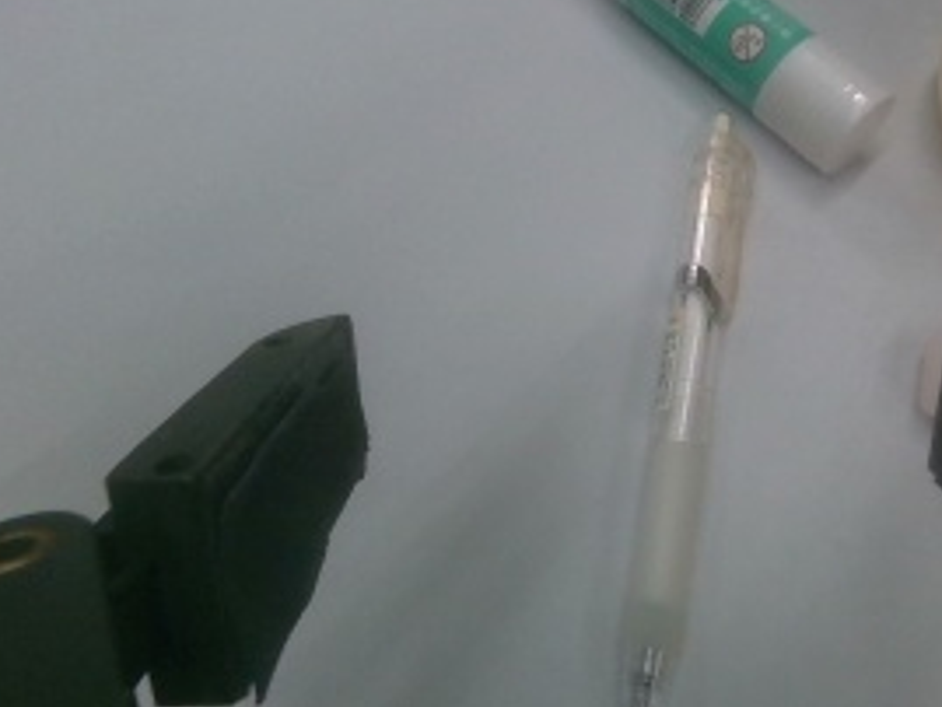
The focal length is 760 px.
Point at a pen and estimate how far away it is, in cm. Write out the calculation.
Pixel: (688, 397)
Edges: (651, 416), (710, 425)
Size in pixels = √((710 − 651)² + (425 − 416)²) = 60 px
Real size ≈ 1.3 cm
Distance = focal length × real size ÷ size in pixels = 760 × 1.3 ÷ 60 = 16.5 cm
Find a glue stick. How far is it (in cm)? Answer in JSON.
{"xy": [740, 33], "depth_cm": 19.6}
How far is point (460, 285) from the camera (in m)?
0.175
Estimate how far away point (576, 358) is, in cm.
16.9
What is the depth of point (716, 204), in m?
0.193
